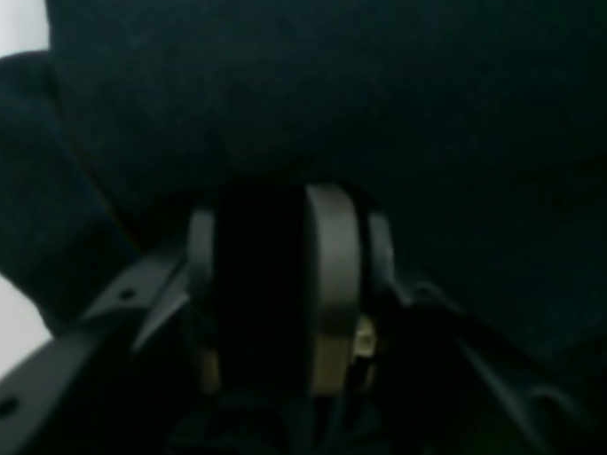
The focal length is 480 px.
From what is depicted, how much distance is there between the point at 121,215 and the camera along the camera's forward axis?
0.379ft

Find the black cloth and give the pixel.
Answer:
(418,83)

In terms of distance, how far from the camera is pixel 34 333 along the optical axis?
0.452 ft

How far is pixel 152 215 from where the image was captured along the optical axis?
11.7cm

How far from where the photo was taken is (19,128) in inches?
4.23
